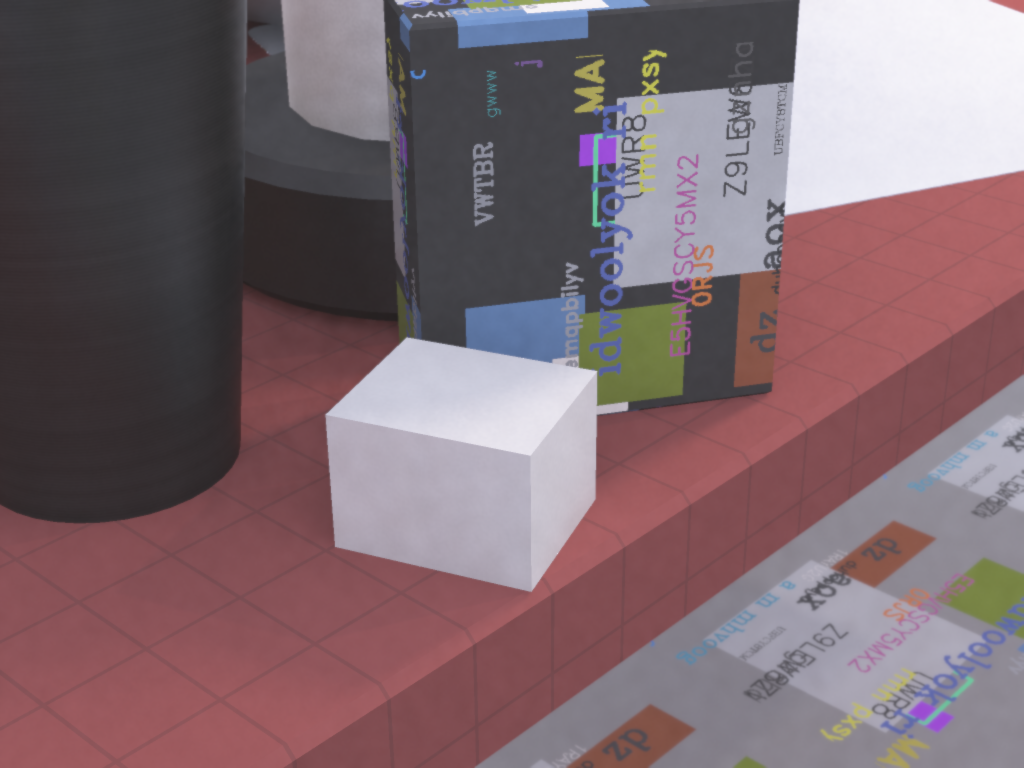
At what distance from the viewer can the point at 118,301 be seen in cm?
27.7

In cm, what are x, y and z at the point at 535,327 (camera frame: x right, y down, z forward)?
(0.5, -1.1, 31.9)

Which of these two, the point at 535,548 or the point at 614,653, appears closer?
the point at 535,548

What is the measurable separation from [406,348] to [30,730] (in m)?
0.10

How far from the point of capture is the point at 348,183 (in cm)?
35.7

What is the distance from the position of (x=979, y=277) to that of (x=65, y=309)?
0.22 meters

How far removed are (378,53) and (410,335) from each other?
0.250 ft

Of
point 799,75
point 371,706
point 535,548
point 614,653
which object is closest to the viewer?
point 371,706

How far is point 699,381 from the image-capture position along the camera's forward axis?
0.34m

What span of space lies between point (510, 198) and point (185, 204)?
2.45 inches

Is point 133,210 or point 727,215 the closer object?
point 133,210

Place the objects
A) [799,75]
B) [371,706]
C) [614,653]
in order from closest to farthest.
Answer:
[371,706] → [614,653] → [799,75]

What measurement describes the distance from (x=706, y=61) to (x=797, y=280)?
10.0 centimetres

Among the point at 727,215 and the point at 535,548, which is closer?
the point at 535,548

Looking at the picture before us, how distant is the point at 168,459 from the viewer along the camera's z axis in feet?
0.98

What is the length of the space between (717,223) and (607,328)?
30 millimetres

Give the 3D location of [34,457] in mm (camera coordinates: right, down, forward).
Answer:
(-85, 13, 292)

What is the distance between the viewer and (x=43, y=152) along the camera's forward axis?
25.9 centimetres

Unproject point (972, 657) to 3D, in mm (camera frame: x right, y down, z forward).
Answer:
(416, 247, 1484)

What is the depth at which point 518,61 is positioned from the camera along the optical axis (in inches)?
11.57

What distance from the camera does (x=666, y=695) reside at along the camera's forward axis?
4.726 ft

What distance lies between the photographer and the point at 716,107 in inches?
12.11

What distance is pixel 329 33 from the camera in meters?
0.37
